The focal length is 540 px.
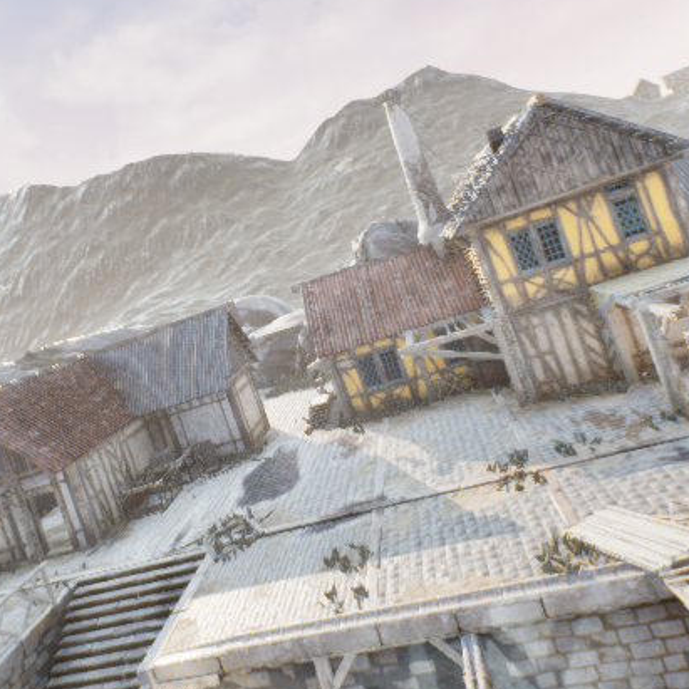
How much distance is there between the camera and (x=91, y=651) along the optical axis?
1460 cm

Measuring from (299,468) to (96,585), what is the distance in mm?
7091

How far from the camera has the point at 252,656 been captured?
11.0 metres

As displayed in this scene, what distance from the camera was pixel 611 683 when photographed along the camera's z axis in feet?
33.9

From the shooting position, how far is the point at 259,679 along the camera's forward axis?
37.0ft

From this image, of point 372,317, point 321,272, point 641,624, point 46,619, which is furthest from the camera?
point 321,272

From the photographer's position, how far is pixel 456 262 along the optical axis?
857 inches

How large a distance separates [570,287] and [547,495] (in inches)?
281

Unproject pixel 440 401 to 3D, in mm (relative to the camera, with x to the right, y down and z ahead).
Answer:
(3454, 2009, 21425)

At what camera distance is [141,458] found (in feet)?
71.7

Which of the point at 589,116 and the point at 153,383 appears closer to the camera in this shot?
the point at 589,116

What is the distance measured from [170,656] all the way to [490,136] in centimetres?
1720

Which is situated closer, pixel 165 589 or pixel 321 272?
pixel 165 589

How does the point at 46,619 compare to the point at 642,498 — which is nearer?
the point at 642,498

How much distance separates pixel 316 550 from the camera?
45.3ft

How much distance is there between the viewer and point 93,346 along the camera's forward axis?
3847 cm

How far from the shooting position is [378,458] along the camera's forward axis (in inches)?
708

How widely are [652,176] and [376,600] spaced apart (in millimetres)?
14039

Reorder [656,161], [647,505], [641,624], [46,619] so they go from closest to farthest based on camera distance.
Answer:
[641,624] → [647,505] → [46,619] → [656,161]

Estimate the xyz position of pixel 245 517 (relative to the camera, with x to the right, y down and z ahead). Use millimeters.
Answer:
(-3008, 4966, 16340)

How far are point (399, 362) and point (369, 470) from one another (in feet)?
18.0

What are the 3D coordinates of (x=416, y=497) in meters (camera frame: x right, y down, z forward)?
(1.71, 3.77, 14.68)

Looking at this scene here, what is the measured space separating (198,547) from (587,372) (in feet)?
41.9
